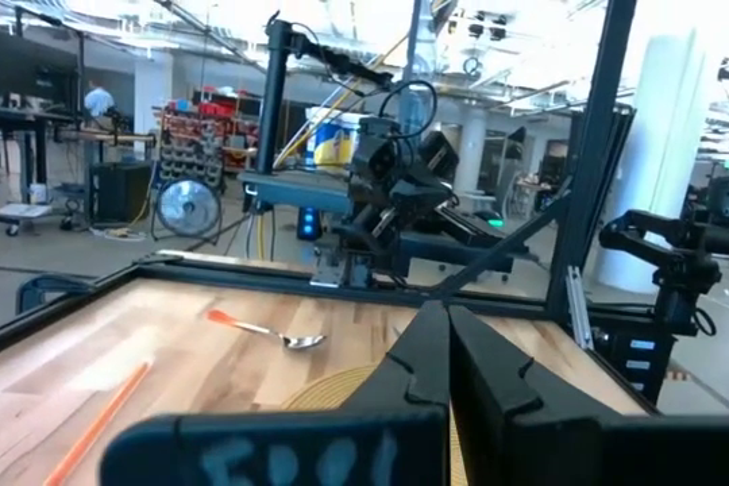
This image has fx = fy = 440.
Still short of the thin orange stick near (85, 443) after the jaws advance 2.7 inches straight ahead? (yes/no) yes
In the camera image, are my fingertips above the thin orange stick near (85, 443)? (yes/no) yes
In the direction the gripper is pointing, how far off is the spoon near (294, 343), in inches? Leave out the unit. 10.9
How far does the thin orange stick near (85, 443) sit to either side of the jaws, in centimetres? 22.7 to the left
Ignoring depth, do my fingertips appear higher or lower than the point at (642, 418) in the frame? higher
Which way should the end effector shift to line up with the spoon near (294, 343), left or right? left
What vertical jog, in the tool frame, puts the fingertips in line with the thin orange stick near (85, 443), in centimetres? 16.6 down
